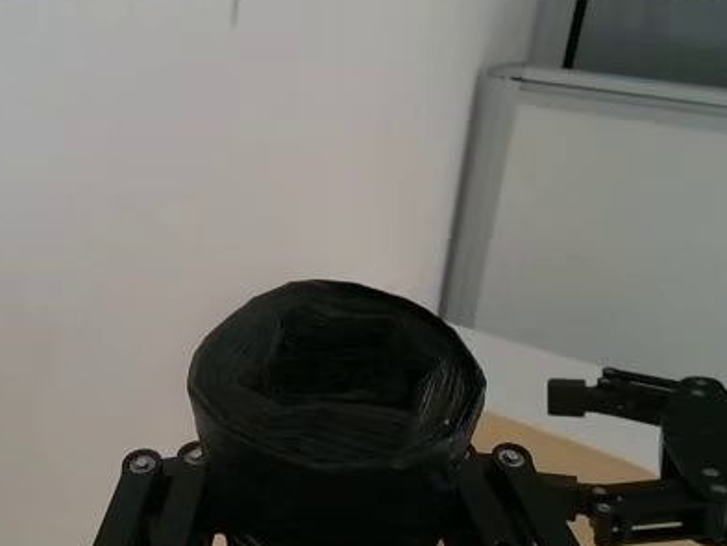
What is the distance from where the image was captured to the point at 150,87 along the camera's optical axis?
27.4 cm

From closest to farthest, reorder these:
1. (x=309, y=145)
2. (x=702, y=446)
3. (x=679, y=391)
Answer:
(x=702, y=446) < (x=679, y=391) < (x=309, y=145)

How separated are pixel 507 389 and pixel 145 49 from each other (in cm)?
48.4

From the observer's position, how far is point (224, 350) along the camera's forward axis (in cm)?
14.1

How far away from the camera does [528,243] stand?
29.68 inches

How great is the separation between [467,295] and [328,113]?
41.7 centimetres

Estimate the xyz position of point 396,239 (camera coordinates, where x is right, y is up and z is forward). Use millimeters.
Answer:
(26, 26, 603)

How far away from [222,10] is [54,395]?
0.170 meters

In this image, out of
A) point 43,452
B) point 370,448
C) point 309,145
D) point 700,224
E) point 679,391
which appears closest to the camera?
point 370,448

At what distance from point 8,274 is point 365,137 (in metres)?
0.292

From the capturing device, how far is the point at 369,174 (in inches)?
20.03

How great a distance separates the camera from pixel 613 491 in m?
0.295

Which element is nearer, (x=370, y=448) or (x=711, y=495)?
(x=370, y=448)

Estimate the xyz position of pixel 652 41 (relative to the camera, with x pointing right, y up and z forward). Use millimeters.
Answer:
(306, 245, 826)

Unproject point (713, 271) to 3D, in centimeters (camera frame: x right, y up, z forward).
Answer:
(32.1, 0.0, 70.1)

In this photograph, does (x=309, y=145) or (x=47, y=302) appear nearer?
(x=47, y=302)

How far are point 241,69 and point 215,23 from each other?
0.029 m

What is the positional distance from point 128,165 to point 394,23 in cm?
26.2

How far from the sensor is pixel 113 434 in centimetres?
30.8

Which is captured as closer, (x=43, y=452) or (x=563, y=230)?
(x=43, y=452)

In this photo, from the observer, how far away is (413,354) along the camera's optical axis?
0.476ft

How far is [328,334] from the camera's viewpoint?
148 millimetres

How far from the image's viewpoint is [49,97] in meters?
0.232
